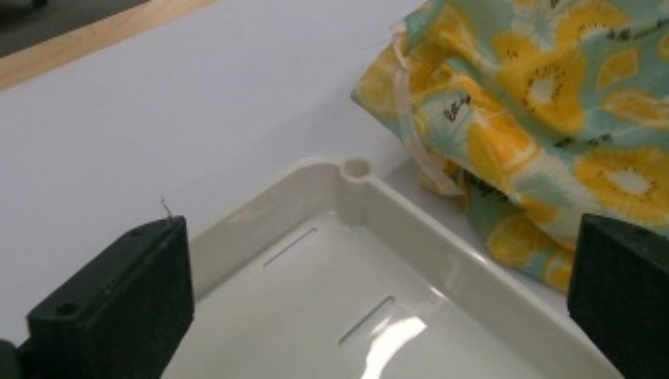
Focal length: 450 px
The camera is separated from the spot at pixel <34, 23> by 60 inches.
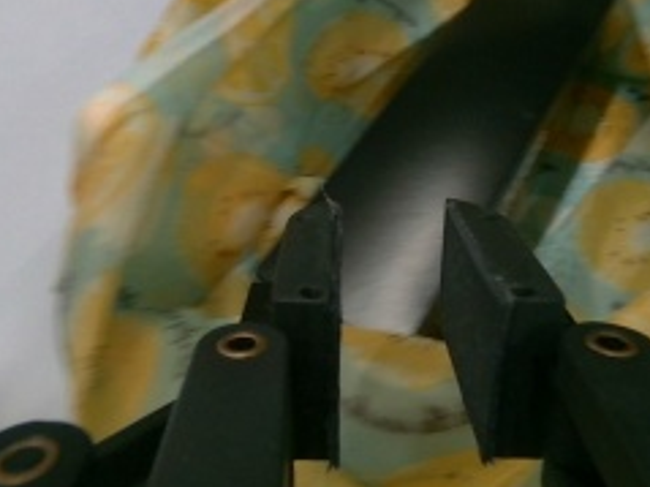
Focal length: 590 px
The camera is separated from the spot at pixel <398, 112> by 7 inches.
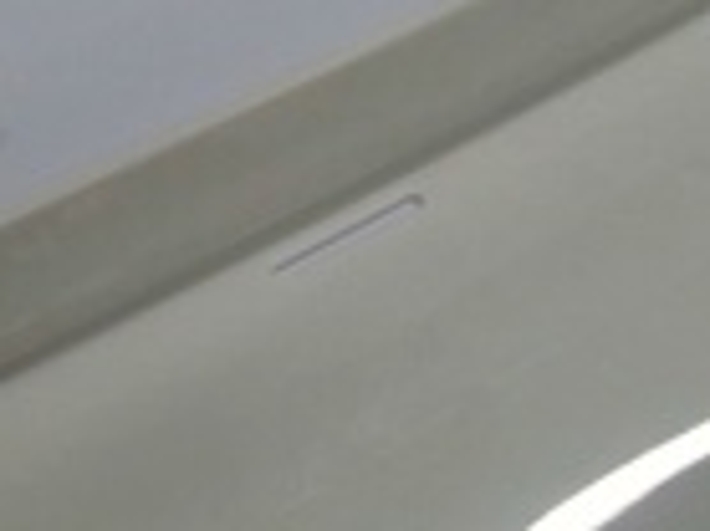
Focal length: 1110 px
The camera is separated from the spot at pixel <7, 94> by 9 inches.
